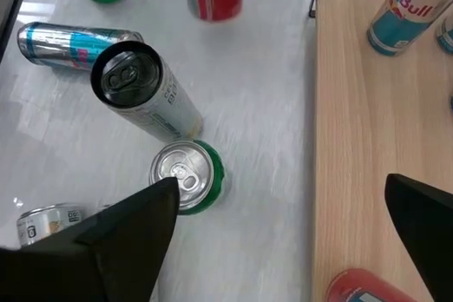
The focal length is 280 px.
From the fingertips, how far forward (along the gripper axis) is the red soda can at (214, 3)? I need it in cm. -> 25.2 cm
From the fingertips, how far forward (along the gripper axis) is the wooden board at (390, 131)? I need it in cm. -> 20.4 cm
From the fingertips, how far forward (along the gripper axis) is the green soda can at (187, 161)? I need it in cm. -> 11.2 cm
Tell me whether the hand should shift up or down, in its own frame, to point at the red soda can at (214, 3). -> up
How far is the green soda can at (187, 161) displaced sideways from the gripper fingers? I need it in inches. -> 2.6 in to the left
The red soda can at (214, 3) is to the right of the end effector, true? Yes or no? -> no
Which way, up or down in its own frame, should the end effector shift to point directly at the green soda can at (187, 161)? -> down
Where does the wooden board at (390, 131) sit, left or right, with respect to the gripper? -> right
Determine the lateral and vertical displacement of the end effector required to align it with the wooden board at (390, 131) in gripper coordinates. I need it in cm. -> 14.1 cm to the right; 4.0 cm down
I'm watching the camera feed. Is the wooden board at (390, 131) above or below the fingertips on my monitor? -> above
